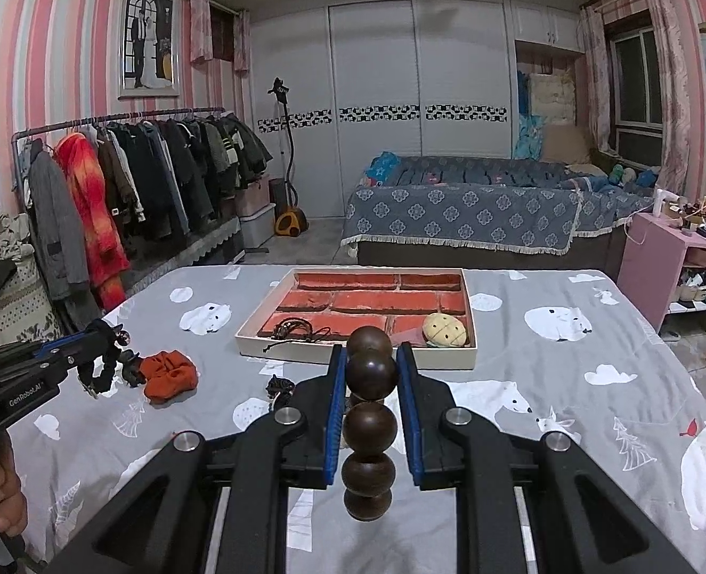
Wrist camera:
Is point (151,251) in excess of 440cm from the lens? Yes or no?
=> no
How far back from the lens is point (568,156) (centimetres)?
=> 283.8cm
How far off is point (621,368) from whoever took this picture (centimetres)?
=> 31.8cm
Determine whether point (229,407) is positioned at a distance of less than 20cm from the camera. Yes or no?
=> no
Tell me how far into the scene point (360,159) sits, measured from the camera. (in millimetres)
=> 3454mm
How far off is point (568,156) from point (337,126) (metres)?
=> 2.623m
